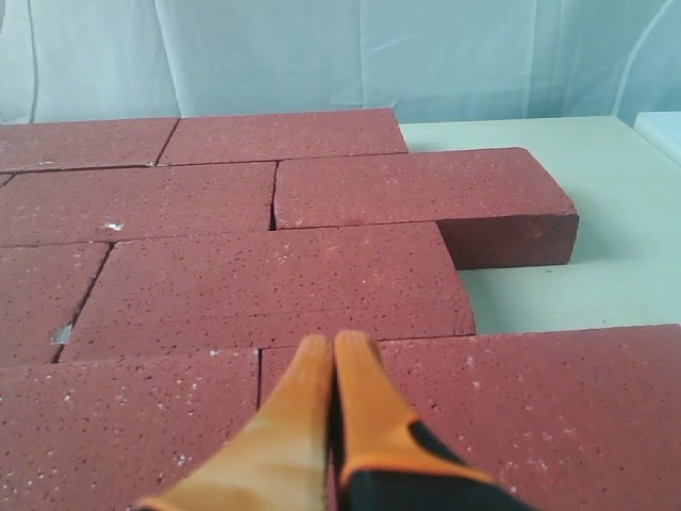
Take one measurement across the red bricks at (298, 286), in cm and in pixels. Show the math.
Physical size ≈ 23.4 cm
Edge pixels: (88, 300), (458, 277)
Size in the image = √((458 - 88)² + (300 - 277)²) = 371 px
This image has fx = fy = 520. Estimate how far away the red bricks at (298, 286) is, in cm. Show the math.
Depth = focal length · physical size / size in the image = 520 · 23.4 / 371 = 32.8 cm
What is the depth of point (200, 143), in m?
0.52
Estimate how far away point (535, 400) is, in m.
0.26
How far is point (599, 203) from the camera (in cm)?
50.0
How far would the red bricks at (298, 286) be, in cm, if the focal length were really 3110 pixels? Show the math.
Depth = focal length · physical size / size in the image = 3110 · 23.4 / 371 = 196.2 cm
